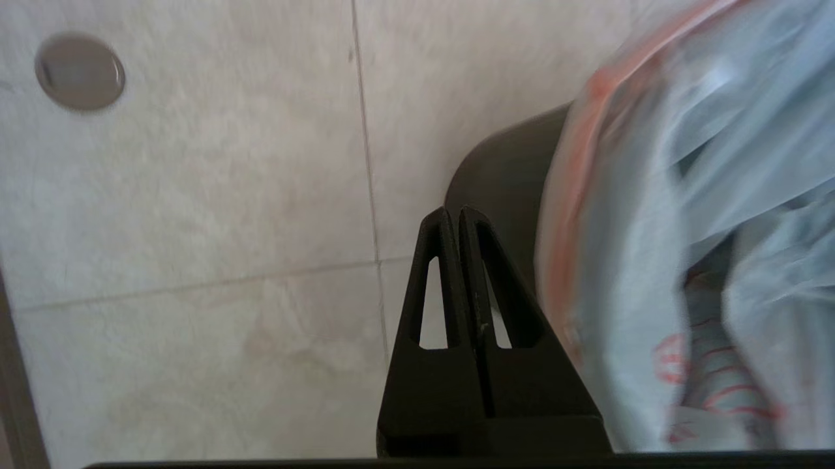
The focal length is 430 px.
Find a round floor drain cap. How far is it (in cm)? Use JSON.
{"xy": [79, 71], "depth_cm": 34.0}
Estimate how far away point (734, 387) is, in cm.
24.6
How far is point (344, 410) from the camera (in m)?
0.434
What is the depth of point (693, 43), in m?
0.153
